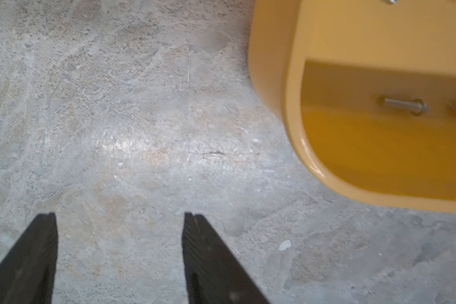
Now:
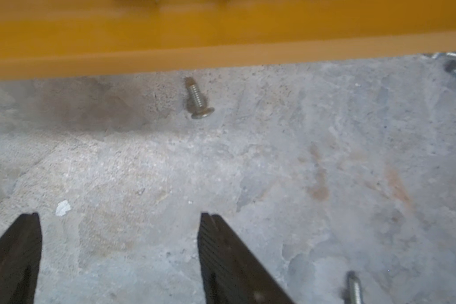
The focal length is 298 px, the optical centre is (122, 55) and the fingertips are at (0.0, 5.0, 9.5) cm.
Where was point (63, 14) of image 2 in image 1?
[340, 111]
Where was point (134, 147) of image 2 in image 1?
[352, 210]
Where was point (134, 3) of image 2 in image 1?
[395, 112]
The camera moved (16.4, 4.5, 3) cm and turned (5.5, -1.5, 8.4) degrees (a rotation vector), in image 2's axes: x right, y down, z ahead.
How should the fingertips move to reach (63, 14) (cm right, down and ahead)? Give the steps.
Same point in image 1: (340, 111)
Lens distortion: small
Without the rotation = (340, 111) rotated by (-5.5, 1.5, -8.4) degrees = (365, 108)
Shift in x = 365 - 63 = 302 px
Pixels from centre = 365 - 122 = 243 px
Depth = (focal length × move right - pixels from centre × move ahead) / shift = (298 × 16.4 - 243 × 3) / 302 = (4887.2 - 729) / 302 = 4158.2 / 302 = 13.8 cm
Right of the camera = (x - centre x) × depth / focal length = (63 - 122) × 13.8 / 298 = -2.7 cm
Down from the camera = (y - centre y) × depth / focal length = (14 - 55) × 13.8 / 298 = -1.9 cm
Offset = (right, down, depth) - fingertips = (-2.7, -1.9, 13.8) - (0.0, 5.0, 9.5) = (-2.7, -6.9, 4.3) cm
If I closed now, would that point be between the fingertips? no
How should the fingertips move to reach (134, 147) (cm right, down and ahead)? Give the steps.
Same point in image 1: (352, 210)
Lens distortion: small
Without the rotation = (352, 210) rotated by (-5.5, 1.5, -8.4) degrees = (401, 213)
Shift in x = 401 - 134 = 267 px
Pixels from centre = 401 - 122 = 279 px
Depth = (focal length × move right - pixels from centre × move ahead) / shift = (298 × 16.4 - 279 × 3) / 267 = (4887.2 - 837) / 267 = 4050.2 / 267 = 15.2 cm
Right of the camera ≈ 0.6 cm
Down from the camera ≈ 4.4 cm
Offset = (right, down, depth) - fingertips = (0.6, 4.4, 15.2) - (0.0, 5.0, 9.5) = (0.6, -0.6, 5.7) cm
If I closed now, would that point be between the fingertips? no
